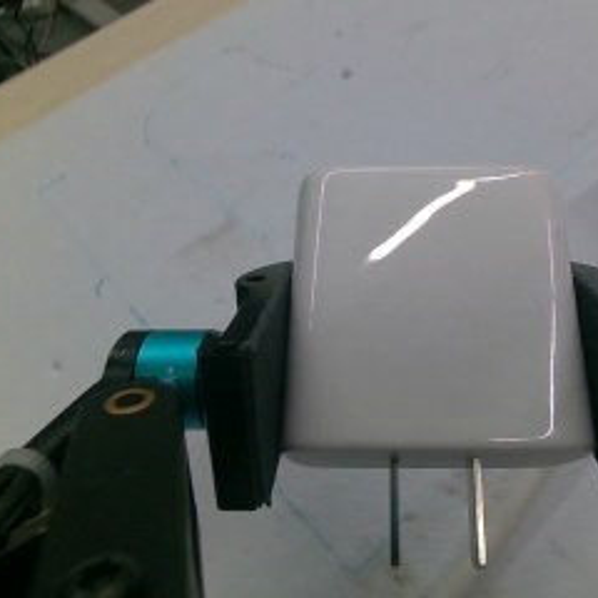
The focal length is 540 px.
Question: Does the glossy white square plug adapter measure less than 3.9 inches in width? Yes or no?
Answer: yes

Question: In which direction, left or right, would the glossy white square plug adapter need to slide to be horizontally centred in this wrist-camera image?
Answer: left

